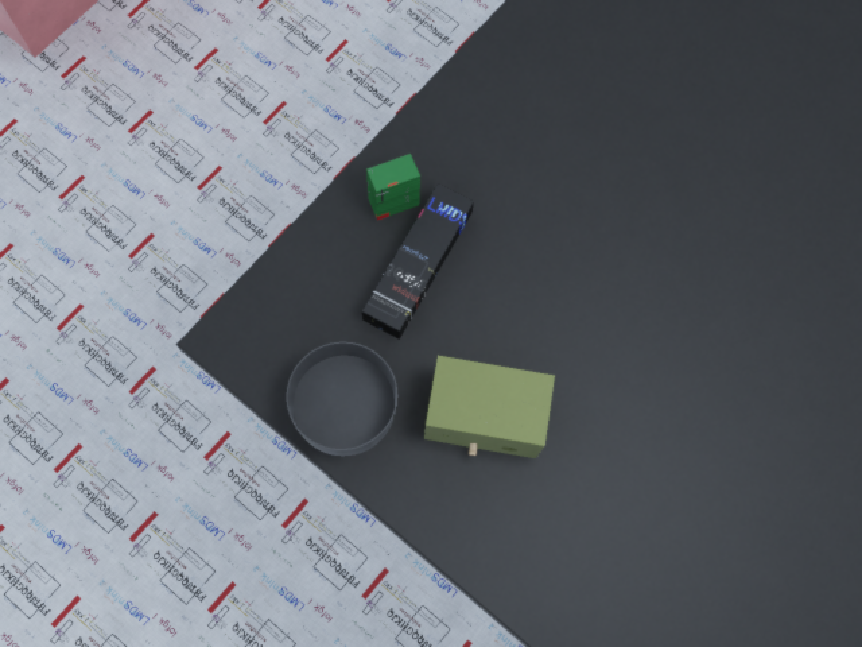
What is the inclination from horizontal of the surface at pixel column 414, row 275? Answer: 0 degrees
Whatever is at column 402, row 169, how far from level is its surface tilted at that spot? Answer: 0 degrees
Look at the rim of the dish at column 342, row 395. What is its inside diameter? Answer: 0.11 metres
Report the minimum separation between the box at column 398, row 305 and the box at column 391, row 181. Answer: 0.01 metres
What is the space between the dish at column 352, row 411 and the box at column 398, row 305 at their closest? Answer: 0.04 metres
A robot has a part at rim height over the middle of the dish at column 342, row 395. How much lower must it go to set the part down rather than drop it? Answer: 0.04 metres
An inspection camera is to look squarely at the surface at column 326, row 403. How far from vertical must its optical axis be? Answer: 0 degrees
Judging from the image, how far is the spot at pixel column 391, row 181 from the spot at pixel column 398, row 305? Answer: 0.13 metres
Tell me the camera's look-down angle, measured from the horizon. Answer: 72 degrees
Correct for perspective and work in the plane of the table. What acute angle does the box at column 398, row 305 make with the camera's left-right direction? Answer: 62 degrees
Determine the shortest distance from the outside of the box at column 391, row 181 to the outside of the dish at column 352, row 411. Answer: 0.16 metres
